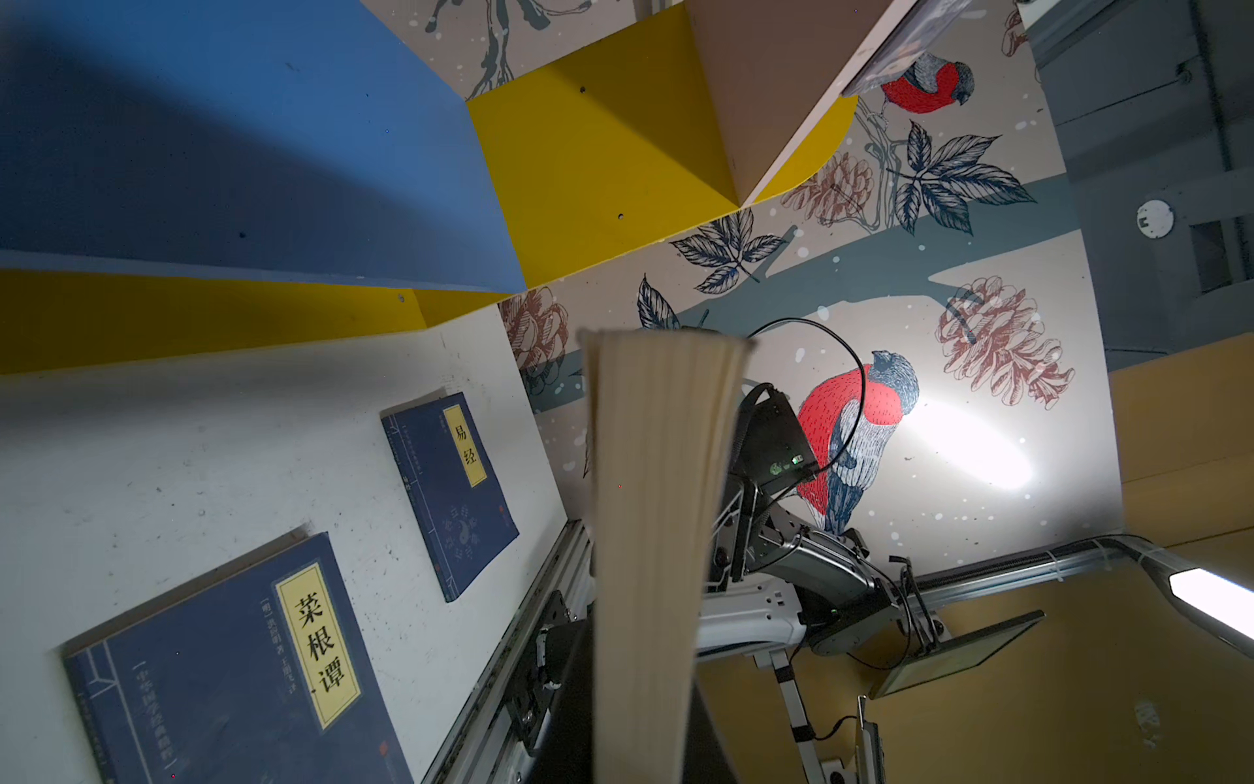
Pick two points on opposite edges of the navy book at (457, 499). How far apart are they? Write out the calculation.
True size ~ 18.4 cm
Edges: (423, 404), (483, 569)
Size in pixels = sqrt((483 - 423)**2 + (569 - 404)**2) = 176 px
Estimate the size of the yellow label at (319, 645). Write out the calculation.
True size ~ 9.2 cm
Edges: (296, 573), (341, 713)
Size in pixels = sqrt((341 - 296)**2 + (713 - 573)**2) = 147 px
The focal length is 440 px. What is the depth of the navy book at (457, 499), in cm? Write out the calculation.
Distance from the camera = focal length * true size / size in pixels = 440 * 18.4 / 176 = 46.0 cm
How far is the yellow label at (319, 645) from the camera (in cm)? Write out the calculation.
Distance from the camera = focal length * true size / size in pixels = 440 * 9.2 / 147 = 27.5 cm
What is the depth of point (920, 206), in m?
0.72
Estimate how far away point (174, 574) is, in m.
0.24
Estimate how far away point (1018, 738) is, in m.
0.87
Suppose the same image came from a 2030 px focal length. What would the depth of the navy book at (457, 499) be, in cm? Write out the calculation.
Distance from the camera = focal length * true size / size in pixels = 2030 * 18.4 / 176 = 212.2 cm
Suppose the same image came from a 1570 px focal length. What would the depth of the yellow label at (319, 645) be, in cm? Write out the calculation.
Distance from the camera = focal length * true size / size in pixels = 1570 * 9.2 / 147 = 98.3 cm
